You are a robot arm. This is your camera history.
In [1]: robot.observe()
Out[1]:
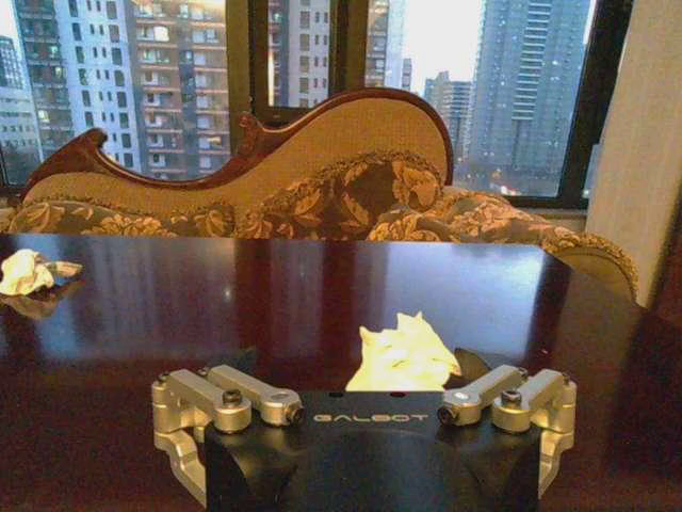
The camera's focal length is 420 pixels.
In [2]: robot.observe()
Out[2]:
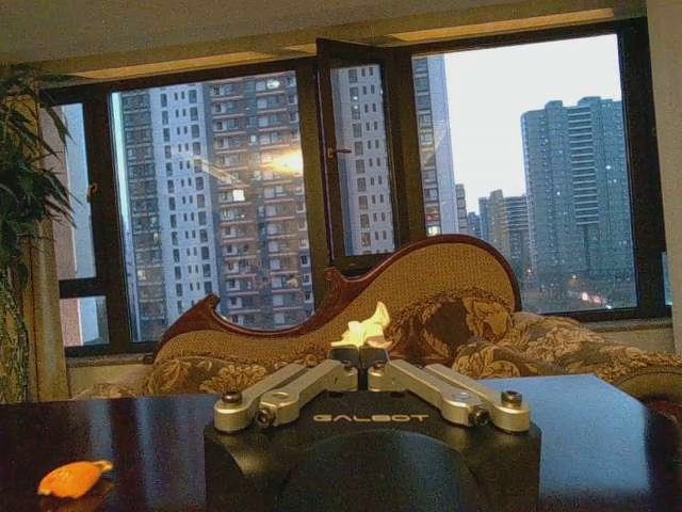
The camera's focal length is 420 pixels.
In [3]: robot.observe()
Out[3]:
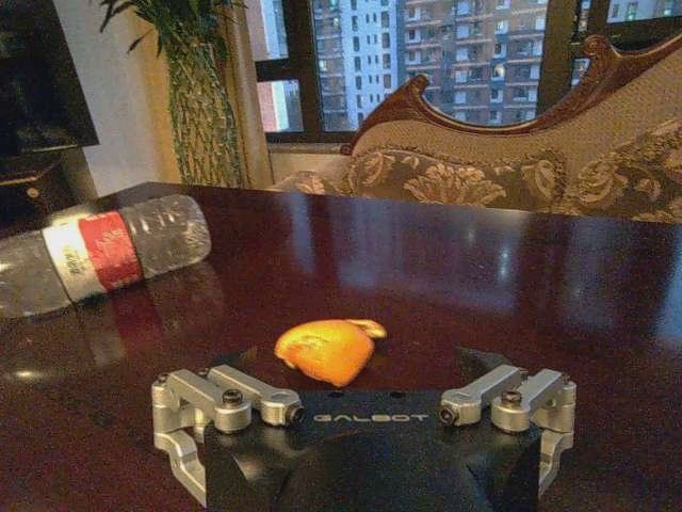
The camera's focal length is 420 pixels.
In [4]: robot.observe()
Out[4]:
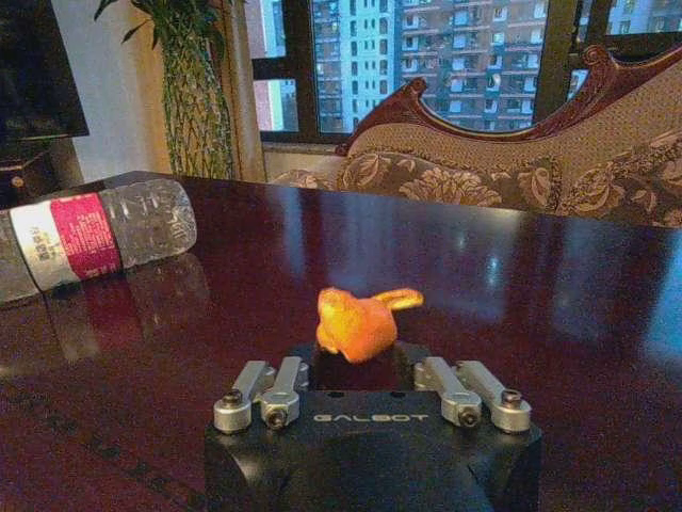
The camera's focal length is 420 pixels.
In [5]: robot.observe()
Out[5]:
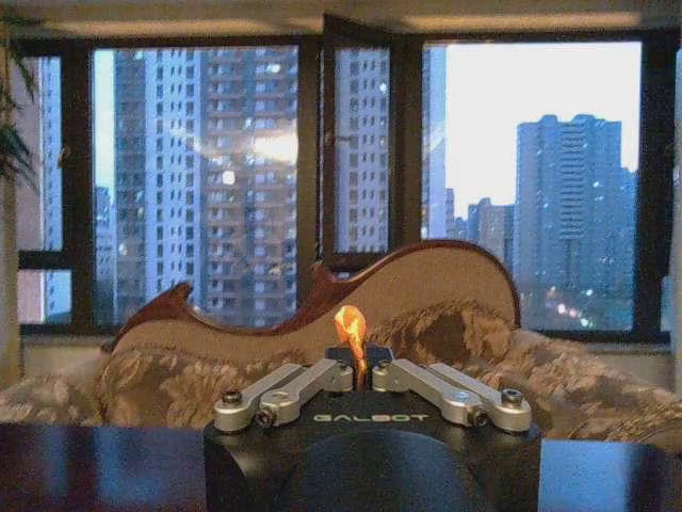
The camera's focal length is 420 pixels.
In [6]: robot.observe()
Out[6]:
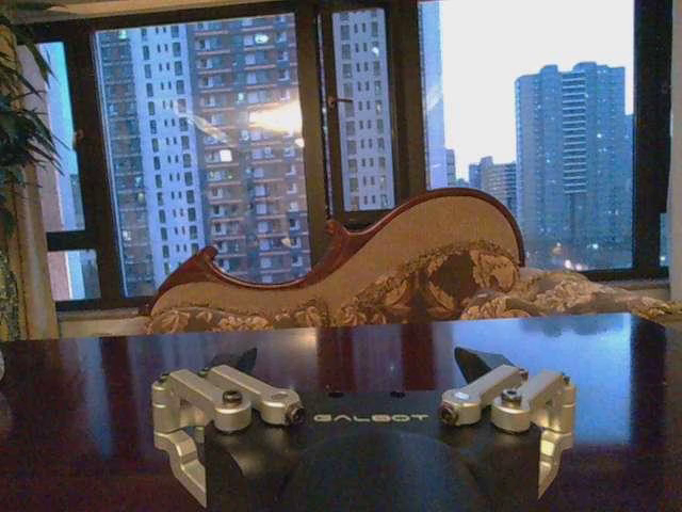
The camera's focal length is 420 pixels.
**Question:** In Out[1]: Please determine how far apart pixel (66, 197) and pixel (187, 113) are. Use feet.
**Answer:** 3 feet

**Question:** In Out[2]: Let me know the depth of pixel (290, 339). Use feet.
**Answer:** 6 feet

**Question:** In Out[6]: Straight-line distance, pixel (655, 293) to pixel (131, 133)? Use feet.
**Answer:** 10 feet

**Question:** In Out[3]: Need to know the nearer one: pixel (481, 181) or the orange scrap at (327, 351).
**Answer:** the orange scrap at (327, 351)

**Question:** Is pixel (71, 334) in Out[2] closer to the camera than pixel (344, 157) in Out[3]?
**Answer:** no

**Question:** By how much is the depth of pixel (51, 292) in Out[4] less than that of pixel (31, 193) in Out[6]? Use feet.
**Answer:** 6 feet

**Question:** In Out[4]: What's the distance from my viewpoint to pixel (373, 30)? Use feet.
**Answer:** 7 feet

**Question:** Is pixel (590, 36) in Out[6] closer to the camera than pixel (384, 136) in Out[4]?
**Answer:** no

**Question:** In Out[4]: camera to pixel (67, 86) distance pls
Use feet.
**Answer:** 5 feet

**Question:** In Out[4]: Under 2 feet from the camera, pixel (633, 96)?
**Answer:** no

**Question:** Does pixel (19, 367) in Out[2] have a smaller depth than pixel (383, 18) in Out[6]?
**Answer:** yes

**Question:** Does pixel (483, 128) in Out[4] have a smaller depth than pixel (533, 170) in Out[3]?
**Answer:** no

